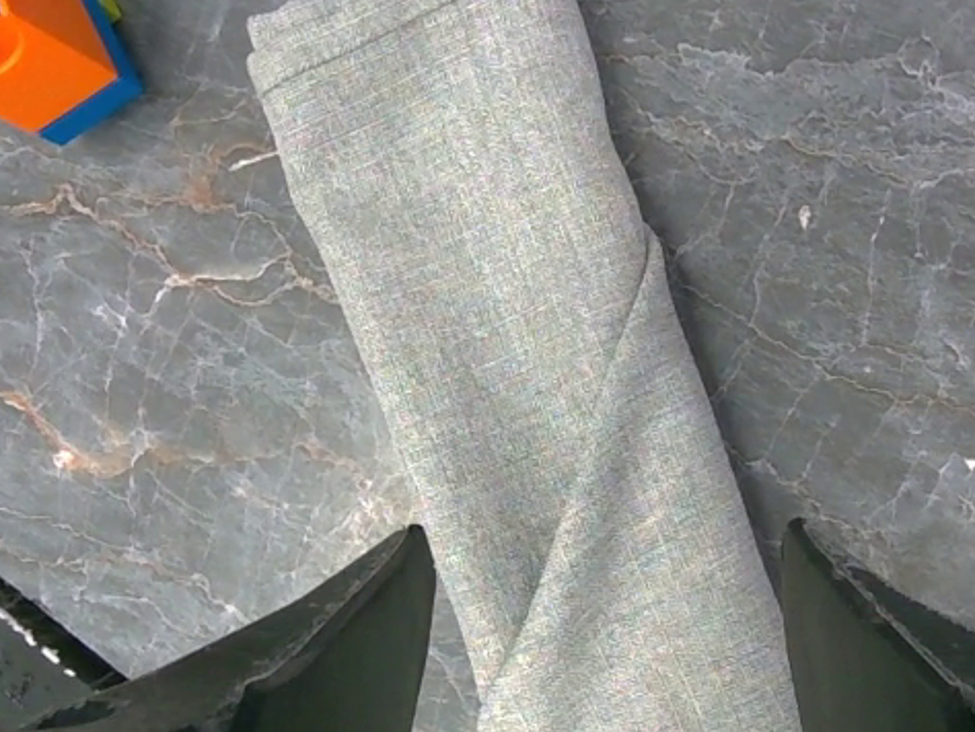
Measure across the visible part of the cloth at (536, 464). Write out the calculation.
Real size ≈ 7.7 cm
Endpoints: (423, 502), (708, 407)
Apparent size = √((708 - 423)² + (502 - 407)²) = 300 px
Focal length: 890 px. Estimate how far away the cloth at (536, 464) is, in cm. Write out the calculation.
Distance = focal length · real size / apparent size = 890 · 7.7 / 300 = 22.8 cm
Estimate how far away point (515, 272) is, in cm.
23.4
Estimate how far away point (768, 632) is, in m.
0.221
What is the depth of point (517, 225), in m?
0.232
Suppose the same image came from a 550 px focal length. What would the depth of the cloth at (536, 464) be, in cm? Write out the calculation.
Distance = focal length · real size / apparent size = 550 · 7.7 / 300 = 14.1 cm
